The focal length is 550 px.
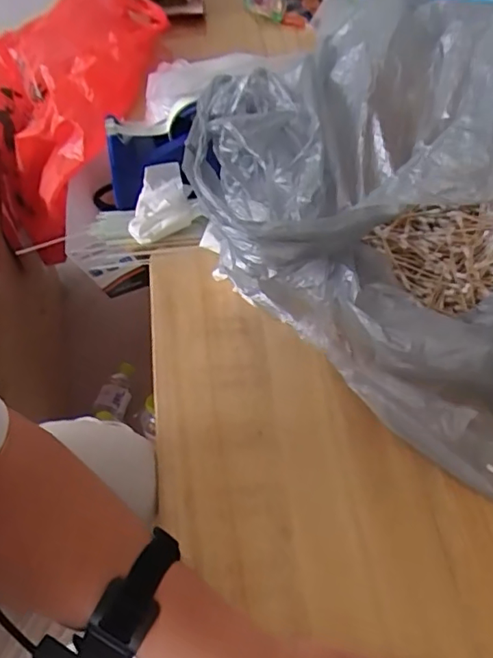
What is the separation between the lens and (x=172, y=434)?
1.676 ft

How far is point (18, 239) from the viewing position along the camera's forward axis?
0.805 metres

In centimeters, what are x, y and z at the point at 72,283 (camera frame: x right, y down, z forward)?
(-40.0, -10.5, 125.3)

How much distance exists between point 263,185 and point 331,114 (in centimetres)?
9.6

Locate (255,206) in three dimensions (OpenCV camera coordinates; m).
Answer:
(0.010, -0.130, 0.587)

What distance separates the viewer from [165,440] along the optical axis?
19.98 inches

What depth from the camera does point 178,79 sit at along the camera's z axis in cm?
61.6

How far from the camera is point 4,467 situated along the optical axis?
15.20 inches

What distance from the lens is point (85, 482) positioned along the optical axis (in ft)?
1.295

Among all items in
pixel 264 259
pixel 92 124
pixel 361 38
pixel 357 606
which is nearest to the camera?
pixel 357 606

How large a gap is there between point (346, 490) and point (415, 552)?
0.236 ft

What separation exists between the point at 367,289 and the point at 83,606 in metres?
0.357

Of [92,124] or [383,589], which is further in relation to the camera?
[92,124]

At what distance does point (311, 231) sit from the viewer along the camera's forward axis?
0.489 m

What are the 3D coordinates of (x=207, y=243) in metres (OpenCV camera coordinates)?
(-0.046, -0.098, 0.633)

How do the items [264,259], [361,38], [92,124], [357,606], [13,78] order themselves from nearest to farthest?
[357,606] → [264,259] → [361,38] → [92,124] → [13,78]

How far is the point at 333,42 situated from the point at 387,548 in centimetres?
49.2

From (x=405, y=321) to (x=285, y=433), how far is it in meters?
0.150

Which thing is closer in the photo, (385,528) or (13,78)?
(385,528)

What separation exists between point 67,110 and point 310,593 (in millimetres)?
659

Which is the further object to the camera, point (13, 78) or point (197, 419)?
point (13, 78)

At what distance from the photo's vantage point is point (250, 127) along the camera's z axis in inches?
20.07

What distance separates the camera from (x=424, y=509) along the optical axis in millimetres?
462
